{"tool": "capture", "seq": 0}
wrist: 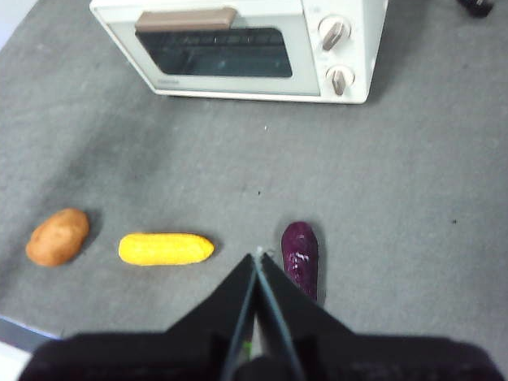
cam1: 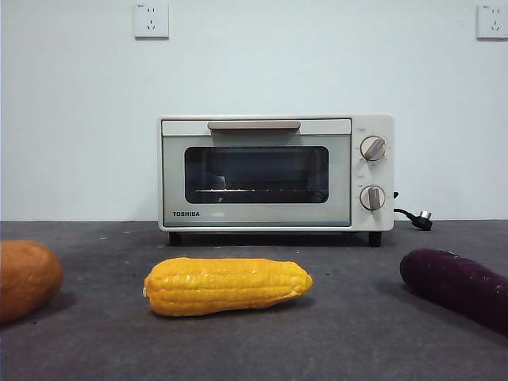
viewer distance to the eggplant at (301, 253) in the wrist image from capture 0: 42.3 cm
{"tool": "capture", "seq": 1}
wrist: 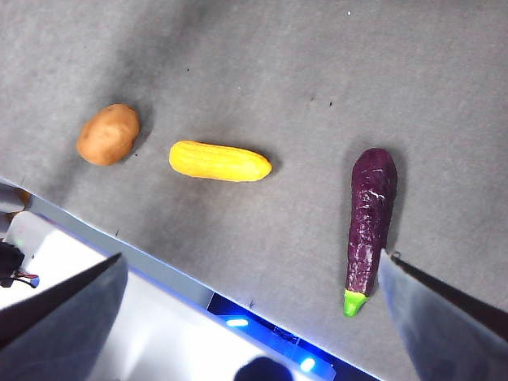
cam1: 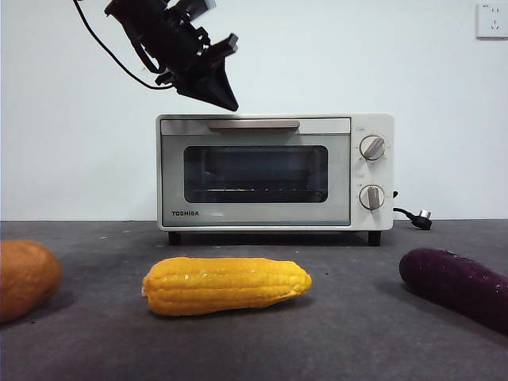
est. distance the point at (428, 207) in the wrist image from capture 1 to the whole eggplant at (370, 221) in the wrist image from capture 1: 6.8 cm
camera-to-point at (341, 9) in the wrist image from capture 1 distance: 44.6 cm
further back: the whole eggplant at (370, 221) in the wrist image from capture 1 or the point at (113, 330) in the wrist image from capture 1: the point at (113, 330) in the wrist image from capture 1
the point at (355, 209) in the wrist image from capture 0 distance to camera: 47.2 cm
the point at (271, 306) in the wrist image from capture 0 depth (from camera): 9.4 cm
